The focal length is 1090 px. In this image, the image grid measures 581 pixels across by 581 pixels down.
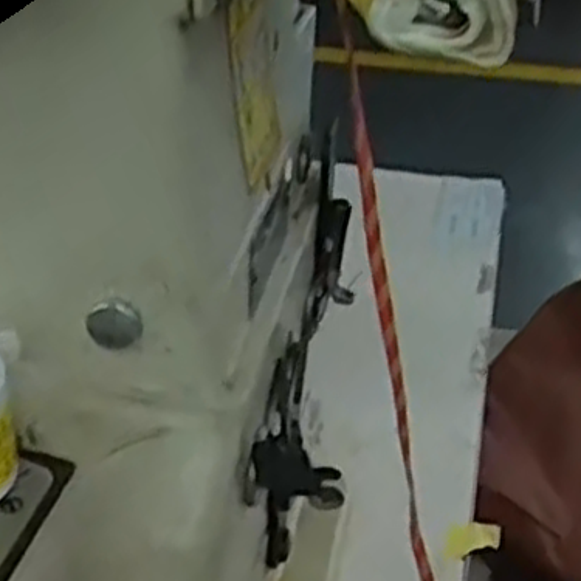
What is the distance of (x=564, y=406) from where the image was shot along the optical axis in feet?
2.426

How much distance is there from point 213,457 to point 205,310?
0.136 feet

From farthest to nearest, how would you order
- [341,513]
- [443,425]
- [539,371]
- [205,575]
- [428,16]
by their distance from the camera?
[539,371], [443,425], [341,513], [205,575], [428,16]

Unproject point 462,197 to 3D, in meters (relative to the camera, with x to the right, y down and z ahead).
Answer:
(0.111, -0.059, 0.704)

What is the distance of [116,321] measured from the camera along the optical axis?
28.6 centimetres

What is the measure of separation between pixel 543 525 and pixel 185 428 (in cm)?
40.1

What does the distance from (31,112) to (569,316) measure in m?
0.553

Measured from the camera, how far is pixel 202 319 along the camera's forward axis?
0.287 m

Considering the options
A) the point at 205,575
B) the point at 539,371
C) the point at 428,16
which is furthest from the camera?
the point at 539,371

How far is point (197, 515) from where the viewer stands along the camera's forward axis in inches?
11.76

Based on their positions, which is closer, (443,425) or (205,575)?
(205,575)

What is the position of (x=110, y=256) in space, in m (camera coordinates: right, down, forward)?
(-0.047, -0.009, 0.285)

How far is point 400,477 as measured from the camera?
1.677ft

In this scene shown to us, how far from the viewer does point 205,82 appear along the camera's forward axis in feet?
0.893

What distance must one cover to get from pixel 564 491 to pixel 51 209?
1.517ft

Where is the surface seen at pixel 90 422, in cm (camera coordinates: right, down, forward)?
(-5.4, 3.6, 29.2)

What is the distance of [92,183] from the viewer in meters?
0.281

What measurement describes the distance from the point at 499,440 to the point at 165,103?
48.0cm

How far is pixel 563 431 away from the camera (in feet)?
2.355

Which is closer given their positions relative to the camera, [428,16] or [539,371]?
[428,16]

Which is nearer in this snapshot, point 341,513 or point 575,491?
point 341,513

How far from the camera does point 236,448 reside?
0.297m
